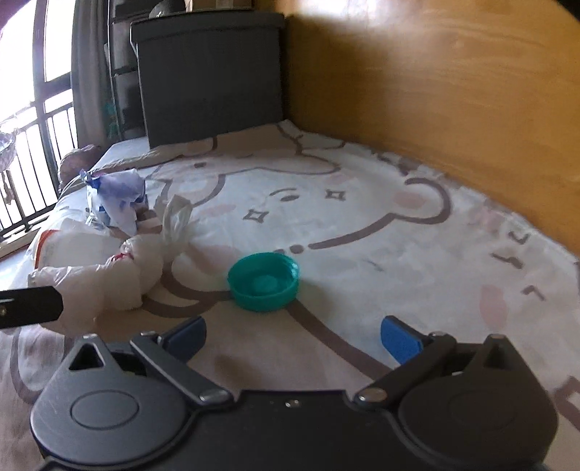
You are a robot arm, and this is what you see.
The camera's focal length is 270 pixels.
Euclidean the blue-printed plastic wrapper at x=116, y=199–the wooden wall at x=435, y=90 (cm) = 39.9
camera range to pixel x=211, y=268 (cm) = 21.4
closer one (the cartoon-bear cover at x=362, y=202, the teal cap at x=264, y=282) = teal cap
